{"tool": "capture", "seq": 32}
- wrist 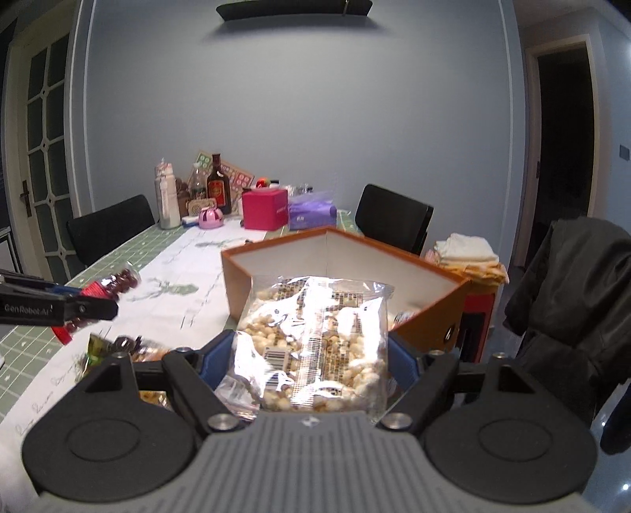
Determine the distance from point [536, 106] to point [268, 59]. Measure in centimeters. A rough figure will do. roughly 251 cm
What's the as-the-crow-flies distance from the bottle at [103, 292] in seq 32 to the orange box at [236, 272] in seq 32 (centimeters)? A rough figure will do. roughly 20 cm
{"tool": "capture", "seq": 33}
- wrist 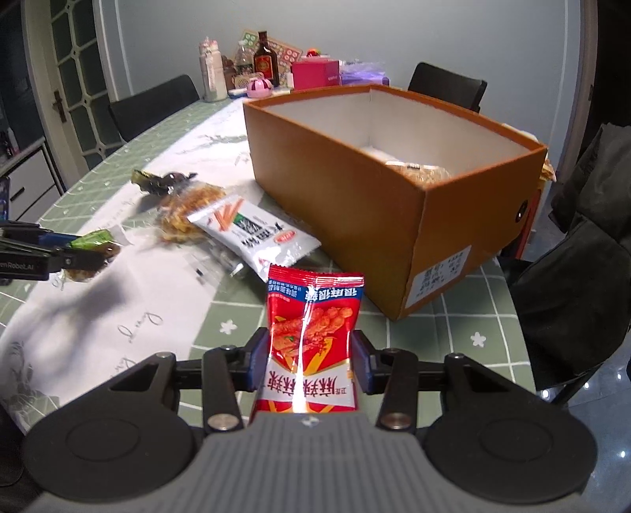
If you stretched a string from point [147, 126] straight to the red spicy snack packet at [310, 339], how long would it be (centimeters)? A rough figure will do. roughly 100 cm
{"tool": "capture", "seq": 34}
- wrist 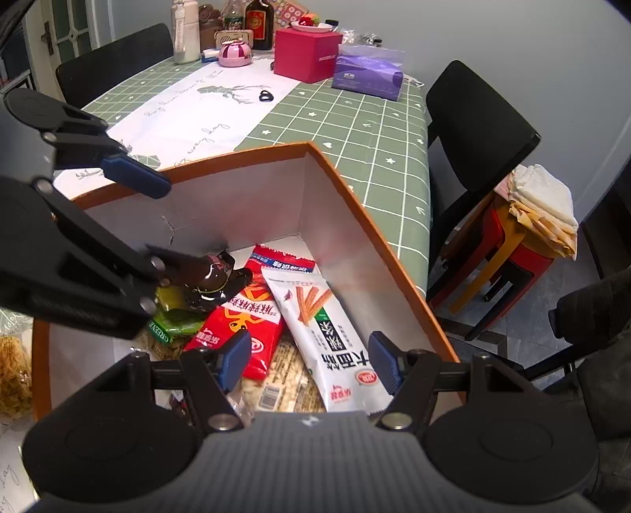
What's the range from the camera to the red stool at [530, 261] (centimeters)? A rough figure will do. roughly 69 cm
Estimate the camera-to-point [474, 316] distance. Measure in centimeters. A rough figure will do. roughly 109 cm
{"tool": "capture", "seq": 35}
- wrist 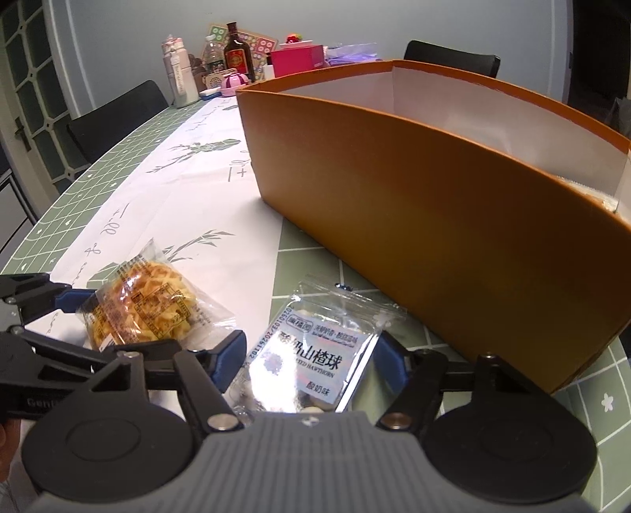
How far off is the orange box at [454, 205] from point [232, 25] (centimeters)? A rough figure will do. roughly 107 cm
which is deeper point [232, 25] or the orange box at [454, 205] point [232, 25]
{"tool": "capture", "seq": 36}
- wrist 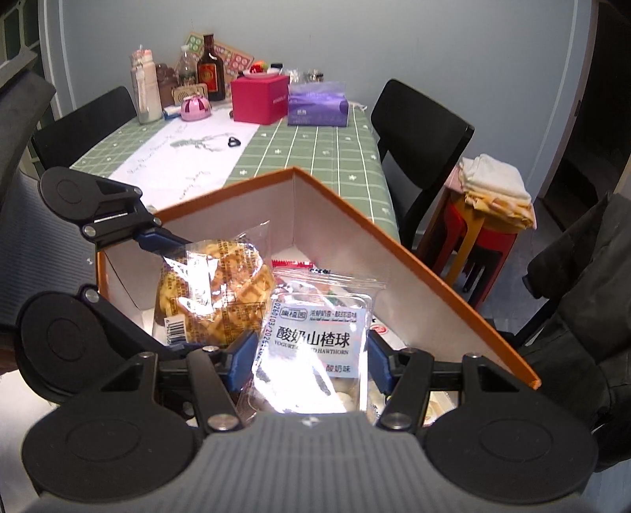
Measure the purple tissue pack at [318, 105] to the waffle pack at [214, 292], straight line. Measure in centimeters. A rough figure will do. roughly 62 cm
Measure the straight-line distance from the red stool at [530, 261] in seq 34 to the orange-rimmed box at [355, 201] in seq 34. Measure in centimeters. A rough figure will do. roughly 80 cm
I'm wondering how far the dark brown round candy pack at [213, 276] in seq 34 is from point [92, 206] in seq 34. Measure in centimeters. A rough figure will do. roughly 11 cm
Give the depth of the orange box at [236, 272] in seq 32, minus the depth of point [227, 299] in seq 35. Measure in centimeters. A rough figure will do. 19 cm
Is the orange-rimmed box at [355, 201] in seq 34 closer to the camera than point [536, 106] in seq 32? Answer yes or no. yes
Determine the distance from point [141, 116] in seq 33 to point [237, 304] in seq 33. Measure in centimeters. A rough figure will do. roughly 91 cm
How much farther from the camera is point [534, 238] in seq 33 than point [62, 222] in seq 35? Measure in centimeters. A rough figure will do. 98 cm
